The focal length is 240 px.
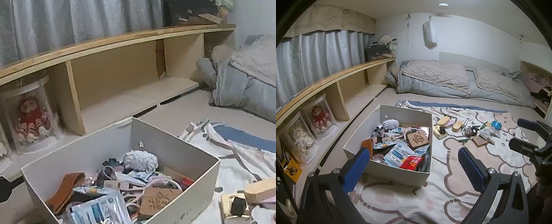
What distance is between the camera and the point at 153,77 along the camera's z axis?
51.76 inches

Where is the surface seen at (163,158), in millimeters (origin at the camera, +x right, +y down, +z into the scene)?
(59, 109, 569)

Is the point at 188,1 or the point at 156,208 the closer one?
the point at 156,208

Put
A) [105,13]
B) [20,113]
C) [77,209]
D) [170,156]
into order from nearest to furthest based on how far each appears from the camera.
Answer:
[77,209] → [170,156] → [20,113] → [105,13]

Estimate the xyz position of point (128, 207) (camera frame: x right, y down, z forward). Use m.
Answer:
(-0.021, 0.177, 0.434)

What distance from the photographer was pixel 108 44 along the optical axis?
777 mm

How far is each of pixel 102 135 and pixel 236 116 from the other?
0.554 m

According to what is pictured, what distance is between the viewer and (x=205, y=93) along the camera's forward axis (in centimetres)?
110.2

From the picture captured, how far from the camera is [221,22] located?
1172mm

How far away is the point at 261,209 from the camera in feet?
1.425

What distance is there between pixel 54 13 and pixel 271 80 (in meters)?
0.903

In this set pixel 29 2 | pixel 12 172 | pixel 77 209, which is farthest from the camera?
pixel 29 2

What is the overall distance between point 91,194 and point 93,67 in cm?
70.0

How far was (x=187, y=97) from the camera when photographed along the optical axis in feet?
3.527

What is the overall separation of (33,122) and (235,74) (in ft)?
2.487

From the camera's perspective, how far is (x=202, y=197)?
43.4 centimetres

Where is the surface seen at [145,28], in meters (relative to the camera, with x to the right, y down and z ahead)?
(0.027, -0.451, 1.271)

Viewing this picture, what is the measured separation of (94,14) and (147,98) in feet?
1.504

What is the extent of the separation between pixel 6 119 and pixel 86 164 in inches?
13.68

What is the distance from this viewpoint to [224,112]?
916 millimetres

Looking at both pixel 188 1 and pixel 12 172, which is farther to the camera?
pixel 188 1

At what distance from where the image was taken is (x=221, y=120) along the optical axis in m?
0.862

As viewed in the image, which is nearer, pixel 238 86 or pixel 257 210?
pixel 257 210
